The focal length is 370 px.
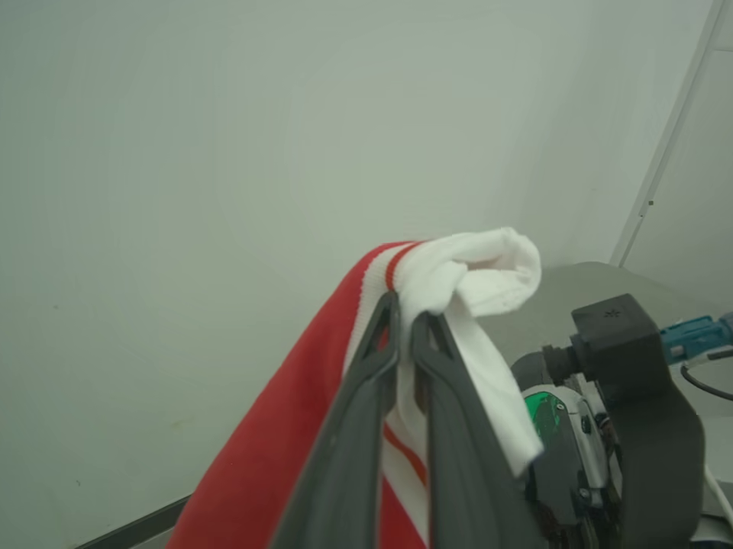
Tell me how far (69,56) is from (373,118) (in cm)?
34.4

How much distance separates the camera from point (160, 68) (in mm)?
378

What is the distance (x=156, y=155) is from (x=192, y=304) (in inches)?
7.37

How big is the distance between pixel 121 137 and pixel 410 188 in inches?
16.41

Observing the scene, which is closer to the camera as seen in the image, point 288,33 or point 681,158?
point 288,33

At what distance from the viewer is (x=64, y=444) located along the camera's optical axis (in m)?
0.462

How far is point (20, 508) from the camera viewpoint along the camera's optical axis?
45.6cm

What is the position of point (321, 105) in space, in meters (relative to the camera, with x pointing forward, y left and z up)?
(0.491, 0.055, 0.220)

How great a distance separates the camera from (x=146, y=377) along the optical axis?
1.632 feet

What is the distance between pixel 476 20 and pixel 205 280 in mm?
564

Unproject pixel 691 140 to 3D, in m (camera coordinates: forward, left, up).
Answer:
(1.050, -1.042, 0.436)

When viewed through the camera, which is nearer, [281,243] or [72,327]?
[72,327]

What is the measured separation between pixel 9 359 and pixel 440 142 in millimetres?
648

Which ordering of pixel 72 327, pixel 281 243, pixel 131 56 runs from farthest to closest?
pixel 281 243
pixel 72 327
pixel 131 56

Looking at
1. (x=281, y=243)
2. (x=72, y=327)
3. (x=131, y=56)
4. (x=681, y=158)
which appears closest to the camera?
(x=131, y=56)

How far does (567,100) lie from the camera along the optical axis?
0.832 m

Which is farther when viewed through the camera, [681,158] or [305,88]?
[681,158]

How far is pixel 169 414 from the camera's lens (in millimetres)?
541

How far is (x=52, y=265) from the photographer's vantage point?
390 millimetres

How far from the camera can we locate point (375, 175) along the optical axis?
0.591 m

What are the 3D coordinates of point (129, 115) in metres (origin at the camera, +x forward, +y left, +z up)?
(0.379, 0.229, 0.155)

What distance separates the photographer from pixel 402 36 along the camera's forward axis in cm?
51.3

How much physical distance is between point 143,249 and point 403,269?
41.6 centimetres
